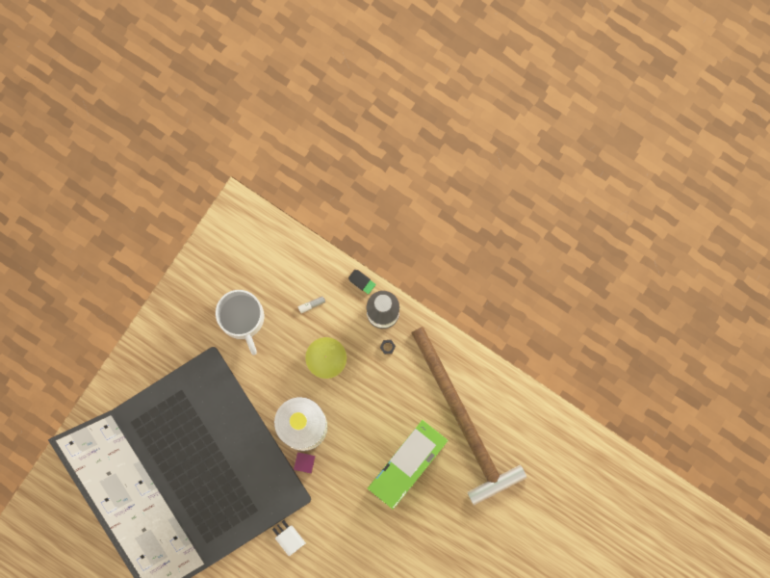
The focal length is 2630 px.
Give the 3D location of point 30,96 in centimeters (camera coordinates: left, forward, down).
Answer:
(75.6, 561.2, -40.9)

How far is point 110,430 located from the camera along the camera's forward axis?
4797 millimetres

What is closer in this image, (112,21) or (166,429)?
(166,429)

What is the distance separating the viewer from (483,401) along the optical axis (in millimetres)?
4846

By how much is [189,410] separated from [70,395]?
788mm

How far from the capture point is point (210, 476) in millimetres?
4821

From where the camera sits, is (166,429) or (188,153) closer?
(166,429)

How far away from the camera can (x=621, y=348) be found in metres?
5.57

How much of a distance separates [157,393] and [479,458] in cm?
60.3

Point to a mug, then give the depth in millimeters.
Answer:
[240,316], 4855 millimeters

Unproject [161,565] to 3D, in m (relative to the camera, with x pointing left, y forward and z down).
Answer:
(0.399, 4.698, 0.494)

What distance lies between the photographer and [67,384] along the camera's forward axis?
5.56 m

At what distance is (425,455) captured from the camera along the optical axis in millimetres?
4629

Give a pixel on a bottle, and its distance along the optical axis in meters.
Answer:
[300, 424], 4.532 meters

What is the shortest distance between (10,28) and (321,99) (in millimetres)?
684

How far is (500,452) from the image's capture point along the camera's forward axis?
15.874ft

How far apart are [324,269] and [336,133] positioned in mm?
796

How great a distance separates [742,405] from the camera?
218.80 inches
